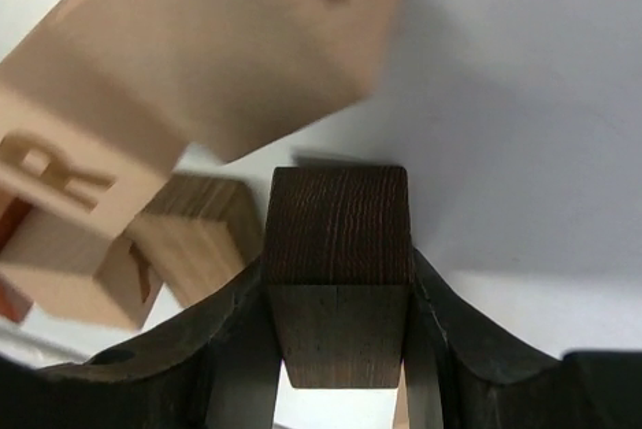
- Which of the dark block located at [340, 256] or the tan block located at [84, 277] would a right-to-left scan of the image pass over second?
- The tan block
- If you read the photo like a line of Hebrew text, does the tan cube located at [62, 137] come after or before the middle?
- After
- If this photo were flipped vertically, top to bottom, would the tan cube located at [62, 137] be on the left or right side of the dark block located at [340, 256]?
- Left
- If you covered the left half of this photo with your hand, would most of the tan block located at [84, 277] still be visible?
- No
